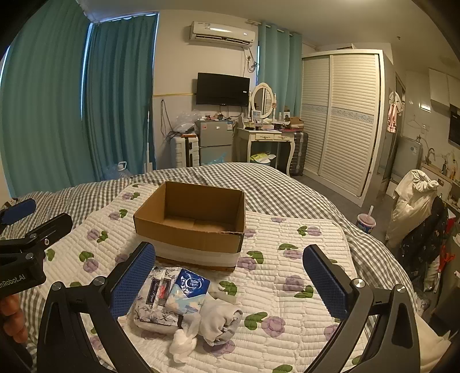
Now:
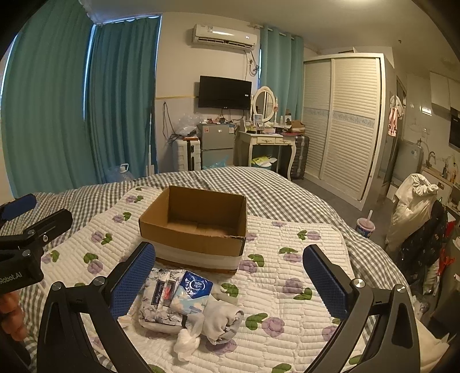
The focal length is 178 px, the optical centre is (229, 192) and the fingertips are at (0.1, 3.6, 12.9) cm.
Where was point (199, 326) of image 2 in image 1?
[195, 327]
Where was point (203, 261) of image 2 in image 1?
[200, 258]
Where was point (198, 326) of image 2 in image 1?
[194, 326]
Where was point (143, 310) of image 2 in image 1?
[137, 309]
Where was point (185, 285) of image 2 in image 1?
[180, 283]
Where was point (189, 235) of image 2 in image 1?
[185, 232]
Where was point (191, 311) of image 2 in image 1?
[187, 310]
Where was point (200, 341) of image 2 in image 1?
[197, 342]
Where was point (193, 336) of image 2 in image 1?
[189, 337]
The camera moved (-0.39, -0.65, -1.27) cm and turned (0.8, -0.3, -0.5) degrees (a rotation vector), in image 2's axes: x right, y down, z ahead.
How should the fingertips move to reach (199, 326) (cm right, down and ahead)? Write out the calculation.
Same point in image 1: (195, 327)
Lens distortion: too large to triangulate
Depth by eye ≈ 20.4 cm
Right of the camera ≈ -4.4 cm
Down from the camera ≈ 19.8 cm
Offset = (right, down, depth) − fingertips = (-4.4, 19.8, 20.4) − (0.1, 3.6, 12.9) = (-4.5, 16.2, 7.5) cm
If I closed now, would that point be between the fingertips? no
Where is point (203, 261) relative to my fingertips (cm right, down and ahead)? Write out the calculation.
Same point in image 1: (200, 258)
Lens distortion: small
With the camera's turn undone = (200, 258) rotated by (-0.8, 0.3, 0.5) degrees = (200, 261)
Shift in x = 200 − 203 = -3 px, too small to triangulate
Depth by eye ≈ 33.9 cm
Right of the camera ≈ -5.2 cm
Down from the camera ≈ 13.9 cm
Offset = (right, down, depth) − fingertips = (-5.2, 13.9, 33.9) − (0.1, 3.6, 12.9) = (-5.3, 10.3, 21.0) cm
If I closed now, would that point be between the fingertips? no
